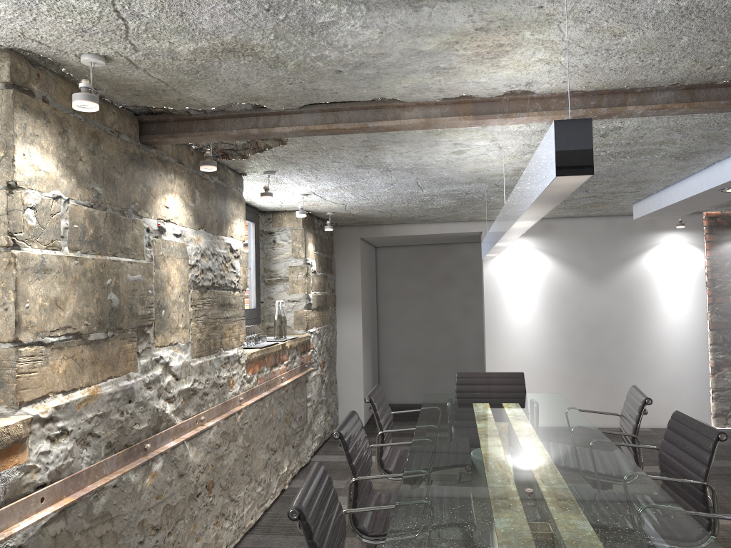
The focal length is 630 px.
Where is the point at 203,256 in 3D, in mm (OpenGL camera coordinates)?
(-814, 88, -3187)

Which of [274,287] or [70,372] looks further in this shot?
[274,287]

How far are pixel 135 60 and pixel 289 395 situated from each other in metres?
3.21

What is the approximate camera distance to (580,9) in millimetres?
1686

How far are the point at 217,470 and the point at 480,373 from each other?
1.98 m

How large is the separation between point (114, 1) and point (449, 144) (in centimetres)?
191

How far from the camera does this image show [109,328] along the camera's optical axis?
2309 millimetres

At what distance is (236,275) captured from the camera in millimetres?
3667

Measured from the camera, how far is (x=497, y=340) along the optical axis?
6569 millimetres

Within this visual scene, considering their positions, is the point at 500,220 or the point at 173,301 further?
the point at 173,301

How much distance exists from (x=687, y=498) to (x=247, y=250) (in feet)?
11.8

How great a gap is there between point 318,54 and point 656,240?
5.41 metres

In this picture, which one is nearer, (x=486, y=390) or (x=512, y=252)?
(x=486, y=390)

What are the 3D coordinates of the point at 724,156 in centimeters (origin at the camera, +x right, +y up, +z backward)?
(206, 67, -364)

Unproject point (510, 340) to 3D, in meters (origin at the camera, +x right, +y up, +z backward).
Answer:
(1.50, -0.69, -6.55)

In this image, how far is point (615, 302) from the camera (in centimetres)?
642

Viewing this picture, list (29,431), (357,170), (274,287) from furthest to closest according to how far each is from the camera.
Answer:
(274,287) → (357,170) → (29,431)

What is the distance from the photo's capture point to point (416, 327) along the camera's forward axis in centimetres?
805

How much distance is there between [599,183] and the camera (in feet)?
14.7

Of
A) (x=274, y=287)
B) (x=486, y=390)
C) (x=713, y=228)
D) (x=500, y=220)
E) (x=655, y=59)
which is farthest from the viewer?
(x=713, y=228)

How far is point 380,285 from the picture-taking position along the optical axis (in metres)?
8.12

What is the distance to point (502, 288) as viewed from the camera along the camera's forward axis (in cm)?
658

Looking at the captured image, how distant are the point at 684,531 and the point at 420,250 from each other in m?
6.36
